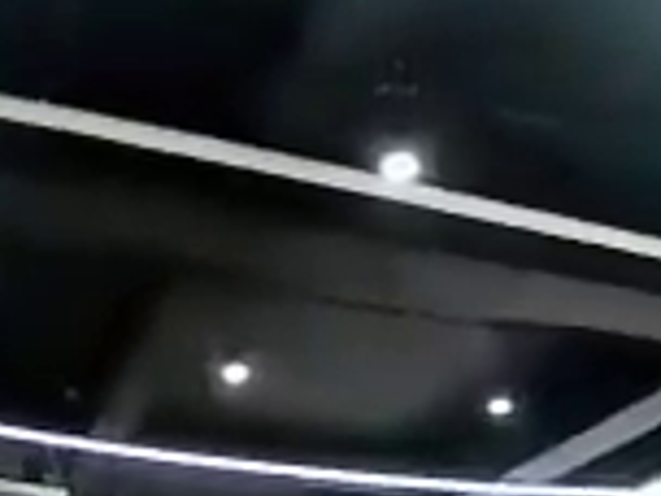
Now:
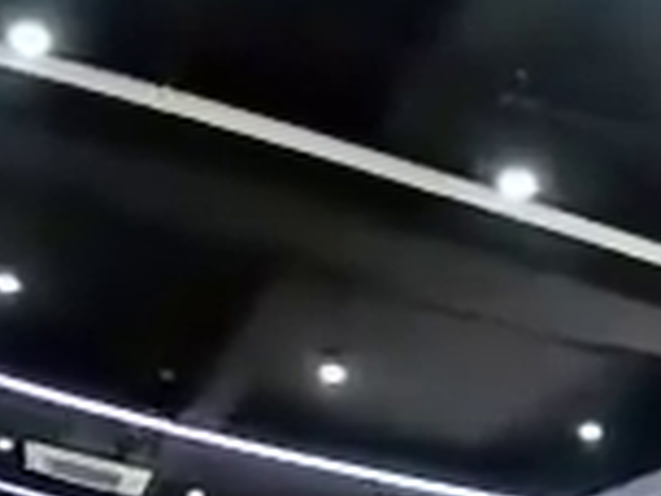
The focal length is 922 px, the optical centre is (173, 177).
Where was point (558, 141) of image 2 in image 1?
[441, 122]
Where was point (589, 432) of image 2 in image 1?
[500, 408]
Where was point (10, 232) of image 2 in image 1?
out of view
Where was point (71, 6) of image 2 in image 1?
out of view
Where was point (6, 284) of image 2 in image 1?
out of view
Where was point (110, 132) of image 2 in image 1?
out of view
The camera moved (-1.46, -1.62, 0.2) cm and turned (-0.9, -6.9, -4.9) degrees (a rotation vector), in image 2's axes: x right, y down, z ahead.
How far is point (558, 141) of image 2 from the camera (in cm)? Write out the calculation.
Match in image 1: (441, 122)
Lens distortion: too large to triangulate
Estimated depth ≈ 323.9 cm
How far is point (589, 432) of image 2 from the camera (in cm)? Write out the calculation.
Match in image 1: (500, 408)
Lens distortion: too large to triangulate
Estimated depth ≈ 491.2 cm
